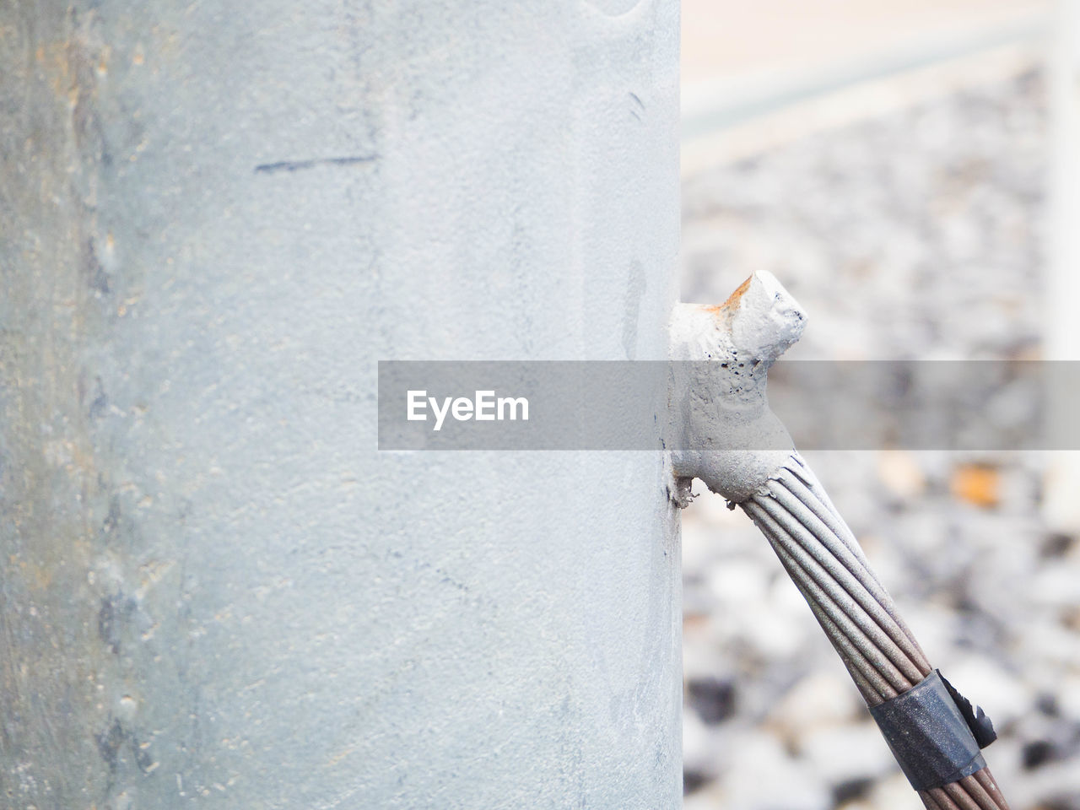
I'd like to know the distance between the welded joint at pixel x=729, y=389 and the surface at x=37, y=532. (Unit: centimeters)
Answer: 12.3 cm
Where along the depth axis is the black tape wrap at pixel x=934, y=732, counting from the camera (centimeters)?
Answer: 28.5 cm
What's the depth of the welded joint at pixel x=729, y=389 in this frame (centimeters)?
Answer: 28.0 cm
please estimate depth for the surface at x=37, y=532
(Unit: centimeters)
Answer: 24.3 cm
